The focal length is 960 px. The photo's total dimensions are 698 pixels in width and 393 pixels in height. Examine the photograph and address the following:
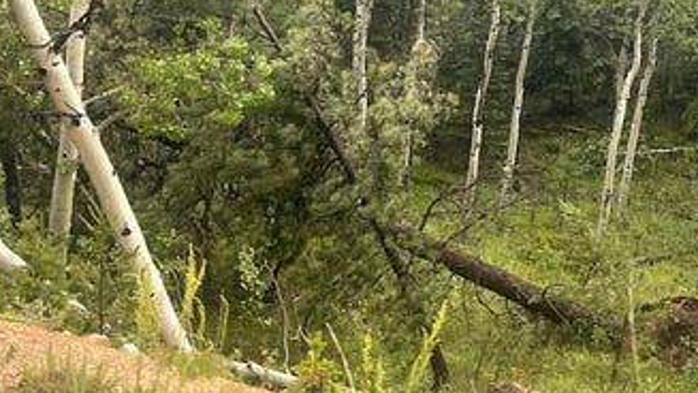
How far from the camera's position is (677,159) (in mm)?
35156

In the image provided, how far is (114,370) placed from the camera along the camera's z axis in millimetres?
4692

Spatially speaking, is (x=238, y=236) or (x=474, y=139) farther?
(x=474, y=139)

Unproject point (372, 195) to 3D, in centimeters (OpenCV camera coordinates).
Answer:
(31, -2, 1213)

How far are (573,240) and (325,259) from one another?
424cm

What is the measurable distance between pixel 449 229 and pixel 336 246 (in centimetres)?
495

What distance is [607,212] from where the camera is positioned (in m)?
26.7

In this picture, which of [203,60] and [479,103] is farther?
[479,103]

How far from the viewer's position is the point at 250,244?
40.3 feet

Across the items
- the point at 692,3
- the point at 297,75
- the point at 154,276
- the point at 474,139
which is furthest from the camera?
the point at 474,139

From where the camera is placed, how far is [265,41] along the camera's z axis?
43.7ft

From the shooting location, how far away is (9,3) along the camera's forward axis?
9.01 m

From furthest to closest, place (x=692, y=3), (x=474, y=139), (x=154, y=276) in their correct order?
(x=474, y=139) → (x=692, y=3) → (x=154, y=276)

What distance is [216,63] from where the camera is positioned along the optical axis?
32.2ft

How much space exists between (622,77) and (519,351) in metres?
17.8

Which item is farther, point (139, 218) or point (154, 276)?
point (139, 218)

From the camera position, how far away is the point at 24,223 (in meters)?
10.0

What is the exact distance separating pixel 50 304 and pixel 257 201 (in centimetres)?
408

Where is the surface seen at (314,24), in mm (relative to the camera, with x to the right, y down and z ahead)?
(-468, -2391, 13327)

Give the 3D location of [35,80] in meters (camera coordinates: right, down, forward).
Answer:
(-3.45, -1.30, 10.99)

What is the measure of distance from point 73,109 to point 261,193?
3463mm

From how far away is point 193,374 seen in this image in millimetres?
4711

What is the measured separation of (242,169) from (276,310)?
193cm
